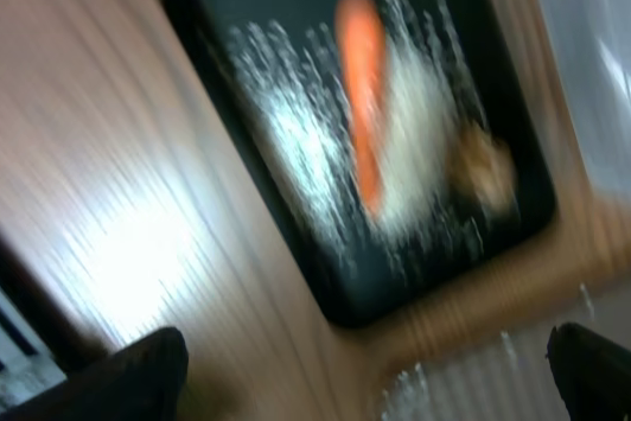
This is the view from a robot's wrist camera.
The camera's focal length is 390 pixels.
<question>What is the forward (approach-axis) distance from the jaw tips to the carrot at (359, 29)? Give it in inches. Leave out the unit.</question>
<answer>8.0</answer>
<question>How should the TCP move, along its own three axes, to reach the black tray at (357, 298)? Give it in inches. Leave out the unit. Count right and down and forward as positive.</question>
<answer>[-0.4, 4.9, 6.7]</answer>
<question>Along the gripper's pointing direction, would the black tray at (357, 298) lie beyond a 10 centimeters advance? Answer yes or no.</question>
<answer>Yes</answer>
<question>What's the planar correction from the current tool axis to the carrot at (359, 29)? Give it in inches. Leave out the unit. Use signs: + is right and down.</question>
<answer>[-0.2, -2.6]</answer>
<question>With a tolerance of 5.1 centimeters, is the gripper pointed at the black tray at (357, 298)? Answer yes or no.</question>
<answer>No</answer>
